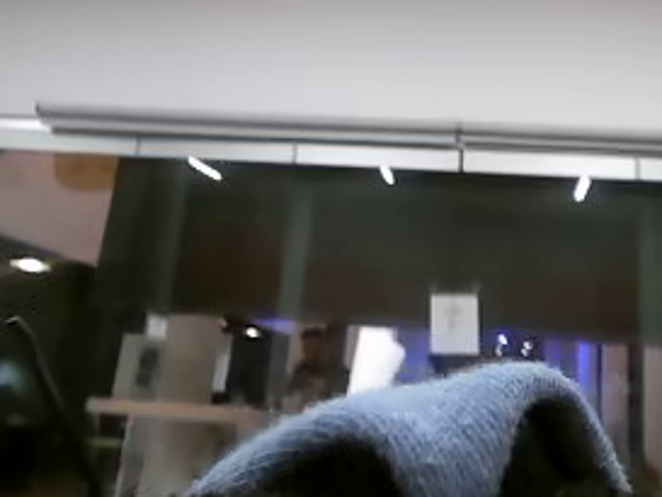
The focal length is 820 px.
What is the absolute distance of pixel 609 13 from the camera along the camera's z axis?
8.859 feet

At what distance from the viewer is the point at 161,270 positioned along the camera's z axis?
3.116 m

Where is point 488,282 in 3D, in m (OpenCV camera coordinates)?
(0.565, 0.123, 2.950)

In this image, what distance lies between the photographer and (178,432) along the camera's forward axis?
2.987 metres

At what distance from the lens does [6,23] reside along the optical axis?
9.984 feet

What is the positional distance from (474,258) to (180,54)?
4.210 feet

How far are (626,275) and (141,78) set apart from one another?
6.100 ft

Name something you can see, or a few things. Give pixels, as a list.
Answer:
- T-shirt (418, 444)

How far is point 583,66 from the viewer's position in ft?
8.841

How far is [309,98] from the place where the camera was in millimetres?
2833

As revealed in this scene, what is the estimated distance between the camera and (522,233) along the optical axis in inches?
115.81

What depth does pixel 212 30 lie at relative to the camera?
2916 mm

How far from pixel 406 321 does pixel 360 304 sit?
17.6 cm

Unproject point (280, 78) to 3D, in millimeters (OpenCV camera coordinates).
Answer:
(-182, -594, 2856)

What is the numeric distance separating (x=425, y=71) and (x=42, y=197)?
1.525 m
